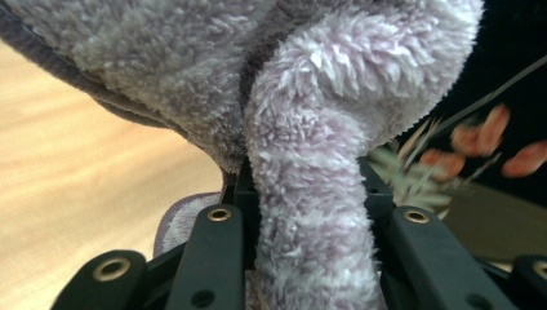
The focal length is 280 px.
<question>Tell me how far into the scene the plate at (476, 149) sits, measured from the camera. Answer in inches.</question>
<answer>4.8 inches</answer>
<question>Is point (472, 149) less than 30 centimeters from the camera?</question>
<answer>Yes</answer>
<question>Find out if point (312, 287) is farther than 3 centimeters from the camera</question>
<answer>Yes</answer>
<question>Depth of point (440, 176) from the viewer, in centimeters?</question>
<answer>13.1 centimeters</answer>
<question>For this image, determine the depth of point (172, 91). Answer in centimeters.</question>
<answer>7.7 centimeters</answer>
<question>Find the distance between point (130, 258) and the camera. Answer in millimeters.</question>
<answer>61 millimeters</answer>
